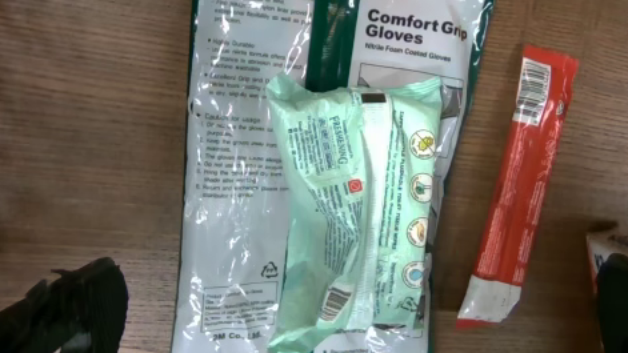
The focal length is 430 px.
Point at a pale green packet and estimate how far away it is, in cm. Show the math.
Location: (354, 132)
Endpoints: (354, 88), (354, 328)
Size in pixels = 328 - 88 = 240 px
Physical size: about 10.8 cm
Depth = focal length * physical size / size in pixels = 430 * 10.8 / 240 = 19.4 cm
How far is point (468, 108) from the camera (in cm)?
22.4
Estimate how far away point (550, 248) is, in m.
0.242
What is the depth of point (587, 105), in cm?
23.4
